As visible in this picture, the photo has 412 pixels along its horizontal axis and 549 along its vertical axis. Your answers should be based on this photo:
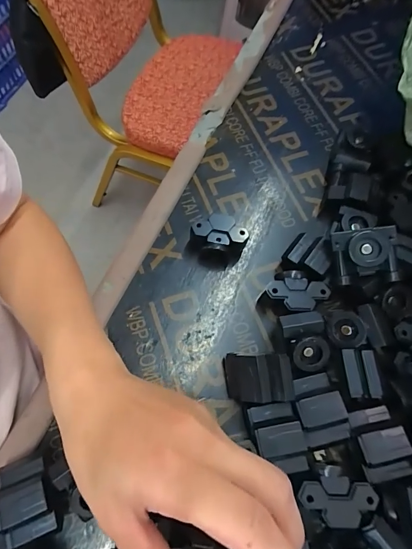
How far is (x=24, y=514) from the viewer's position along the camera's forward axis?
25.8 cm

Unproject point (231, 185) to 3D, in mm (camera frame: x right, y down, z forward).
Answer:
(29, -110, 417)

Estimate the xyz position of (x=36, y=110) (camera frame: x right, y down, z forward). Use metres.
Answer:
(-0.797, -0.773, 1.472)

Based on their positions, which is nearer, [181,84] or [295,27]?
[295,27]

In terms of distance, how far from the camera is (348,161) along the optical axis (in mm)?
412

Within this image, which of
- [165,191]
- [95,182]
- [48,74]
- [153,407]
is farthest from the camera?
[95,182]

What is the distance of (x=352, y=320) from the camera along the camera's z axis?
0.331 metres

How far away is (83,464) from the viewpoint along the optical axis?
0.168 metres

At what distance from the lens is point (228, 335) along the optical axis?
35.6cm

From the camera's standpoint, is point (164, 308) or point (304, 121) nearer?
point (164, 308)

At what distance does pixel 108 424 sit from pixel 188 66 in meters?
0.967

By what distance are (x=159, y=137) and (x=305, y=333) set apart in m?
0.645

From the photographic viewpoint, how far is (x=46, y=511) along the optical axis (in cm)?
26.4

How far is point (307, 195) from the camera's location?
423 millimetres

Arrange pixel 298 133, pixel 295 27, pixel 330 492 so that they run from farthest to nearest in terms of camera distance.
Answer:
pixel 295 27, pixel 298 133, pixel 330 492

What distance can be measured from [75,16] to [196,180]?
546 mm

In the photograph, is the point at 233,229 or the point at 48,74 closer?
the point at 233,229

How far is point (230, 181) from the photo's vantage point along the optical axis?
16.48 inches

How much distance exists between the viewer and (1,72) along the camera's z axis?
1334 mm

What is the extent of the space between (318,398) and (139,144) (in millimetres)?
723

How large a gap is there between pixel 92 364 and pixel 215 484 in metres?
0.095

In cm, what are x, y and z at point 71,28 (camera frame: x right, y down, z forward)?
(-28.0, -51.5, 65.2)

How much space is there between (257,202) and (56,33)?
1.880ft
